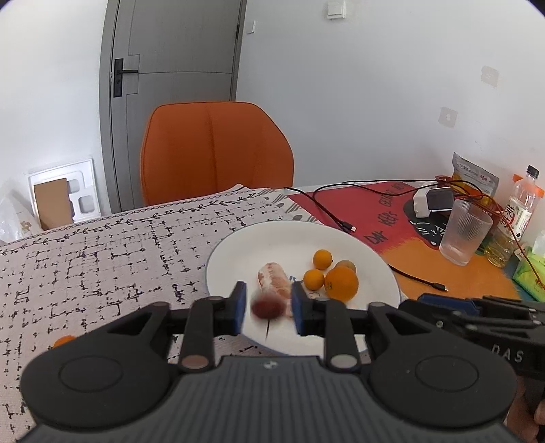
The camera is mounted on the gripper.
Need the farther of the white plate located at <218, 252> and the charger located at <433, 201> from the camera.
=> the charger
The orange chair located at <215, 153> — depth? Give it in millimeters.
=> roughly 717mm
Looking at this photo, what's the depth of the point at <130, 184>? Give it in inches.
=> roughly 56.0in
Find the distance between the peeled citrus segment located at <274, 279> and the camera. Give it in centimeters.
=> roughly 26.1cm
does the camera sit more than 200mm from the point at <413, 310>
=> no
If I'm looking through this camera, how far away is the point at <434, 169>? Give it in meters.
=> roughly 0.654m
